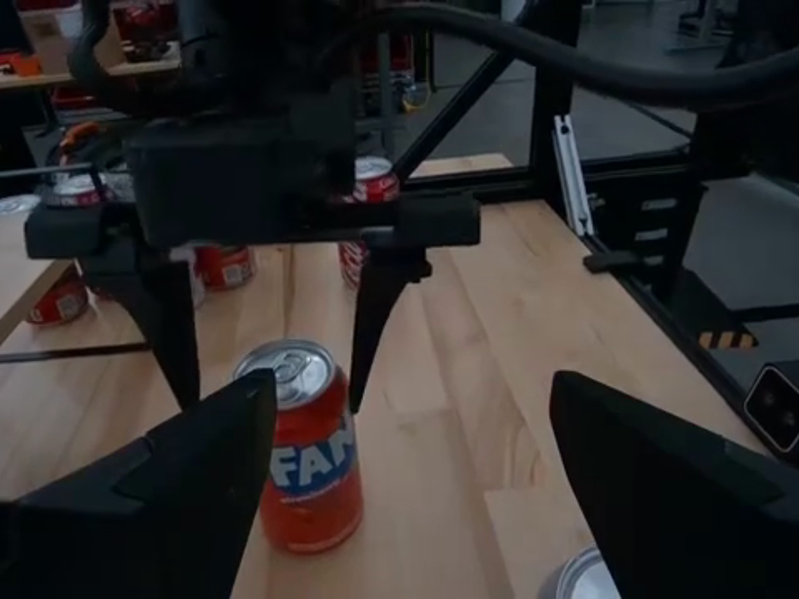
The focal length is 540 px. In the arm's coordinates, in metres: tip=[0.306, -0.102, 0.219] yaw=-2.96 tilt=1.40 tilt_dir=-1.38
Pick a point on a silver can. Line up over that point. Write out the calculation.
Silver can: pixel (590, 571)
Going straight down, the gripper lands: below the picture
Error right in the picture ≈ 0.096 m
Error up in the picture ≈ 0.093 m
Picture right, in the arm's axes = (cos(yaw), sin(yaw)) = (cos(-2.96), sin(-2.96)) = (-0.984, -0.181)
Picture up, in the arm's axes = (-sin(yaw), cos(yaw)) = (0.181, -0.984)
Move = error right × picture right + error up × picture up = 0.096 × (-0.984, -0.181) + 0.093 × (0.181, -0.984) = (-0.078, -0.109) m
Goal = tip + move = (0.306, -0.102) + (-0.078, -0.109) = (0.228, -0.211) m
Distance to move = √((-0.078)² + (-0.109)²) = 0.134 m
Already lined up (within 0.02 m)? 0.134 ≥ 0.02, so no
